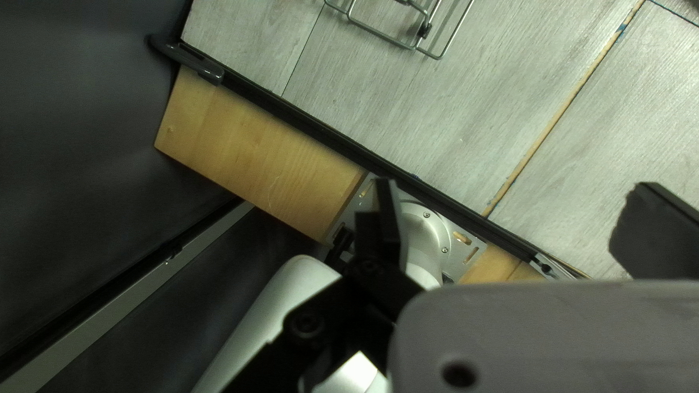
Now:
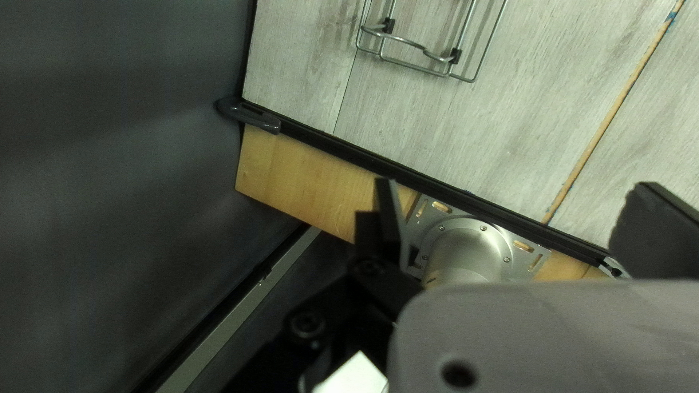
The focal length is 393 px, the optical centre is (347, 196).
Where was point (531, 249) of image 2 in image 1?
[468, 241]
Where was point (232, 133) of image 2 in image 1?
[161, 78]
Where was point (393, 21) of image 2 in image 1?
out of view
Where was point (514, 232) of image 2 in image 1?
[456, 222]
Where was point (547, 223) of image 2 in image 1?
[487, 216]
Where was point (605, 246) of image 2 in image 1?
[537, 243]
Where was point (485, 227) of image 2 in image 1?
[428, 214]
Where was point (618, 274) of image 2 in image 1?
[547, 270]
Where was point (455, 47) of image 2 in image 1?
[426, 22]
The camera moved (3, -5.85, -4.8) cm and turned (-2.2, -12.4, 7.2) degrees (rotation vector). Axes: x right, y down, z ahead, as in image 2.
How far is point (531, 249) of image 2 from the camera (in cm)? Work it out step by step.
Same point in image 1: (468, 241)
Lens distortion: small
With the camera's turn undone = (468, 241) rotated by (2.2, 12.4, -7.2) degrees = (573, 207)
Disparity in x = 573 − 531 = 42 px
Pixels from centre = 573 − 347 = 226 px
Depth = (focal length × move right − pixels from centre × move ahead) / disparity = (393 × 3 − 226 × (-4.8)) / 42 = (1179 − (-1084.8)) / 42 = 2263.8 / 42 = 53.9 cm
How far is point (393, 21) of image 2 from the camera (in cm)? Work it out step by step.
Same point in image 1: out of view, so can't triangulate
Depth by eye ≈ 48.3 cm
